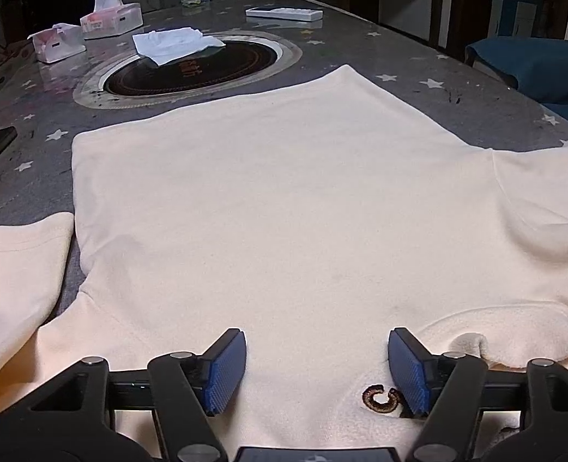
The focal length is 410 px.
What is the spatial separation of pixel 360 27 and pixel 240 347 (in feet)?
2.120

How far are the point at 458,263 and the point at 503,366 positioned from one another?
0.214ft

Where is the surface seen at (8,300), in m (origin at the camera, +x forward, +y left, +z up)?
(0.190, 0.159, -0.038)

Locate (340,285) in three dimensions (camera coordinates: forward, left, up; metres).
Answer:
(0.192, -0.027, -0.026)

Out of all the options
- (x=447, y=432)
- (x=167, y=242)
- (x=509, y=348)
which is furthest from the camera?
(x=167, y=242)

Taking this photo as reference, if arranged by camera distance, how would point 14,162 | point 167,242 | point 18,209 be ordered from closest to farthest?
point 167,242 < point 18,209 < point 14,162

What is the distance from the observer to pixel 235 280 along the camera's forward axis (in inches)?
7.79

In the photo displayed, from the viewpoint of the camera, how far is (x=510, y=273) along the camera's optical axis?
0.618ft

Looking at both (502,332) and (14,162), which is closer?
(502,332)

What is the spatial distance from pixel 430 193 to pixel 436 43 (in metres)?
2.668

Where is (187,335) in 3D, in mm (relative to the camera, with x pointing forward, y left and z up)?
(171, 43, -45)

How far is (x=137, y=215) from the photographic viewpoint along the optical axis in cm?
24.2

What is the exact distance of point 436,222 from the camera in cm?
22.2

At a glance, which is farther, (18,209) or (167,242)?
(18,209)

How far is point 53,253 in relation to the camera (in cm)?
21.8

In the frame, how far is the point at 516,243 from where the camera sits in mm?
201

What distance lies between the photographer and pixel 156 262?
0.209 meters

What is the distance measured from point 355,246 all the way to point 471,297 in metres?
0.066

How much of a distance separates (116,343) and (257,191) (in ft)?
0.426

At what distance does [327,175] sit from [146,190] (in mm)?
121

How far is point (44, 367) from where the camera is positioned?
0.515ft

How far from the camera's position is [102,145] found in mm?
312

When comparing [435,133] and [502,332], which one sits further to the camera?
[435,133]
